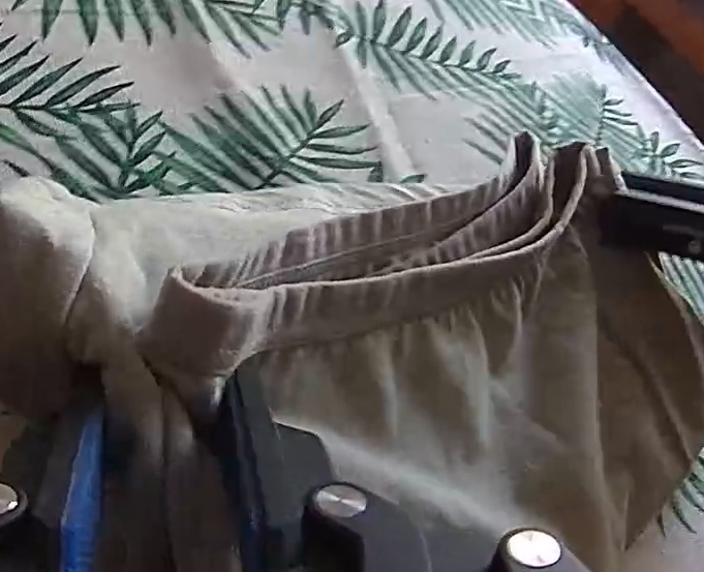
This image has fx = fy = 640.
Where in the image do you see the grey pants, and how far from the camera (in mm)? It may not be in the frame, in which case answer "skip".

(402, 358), 161mm

Between pixel (233, 261) and pixel (343, 89), which is further from where the shot was taken?

pixel (343, 89)

Find the real distance, not the image one, between pixel (358, 363) and pixel (353, 334). (Unit: mm) Number only.

7

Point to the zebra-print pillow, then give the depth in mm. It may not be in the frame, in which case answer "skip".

skip

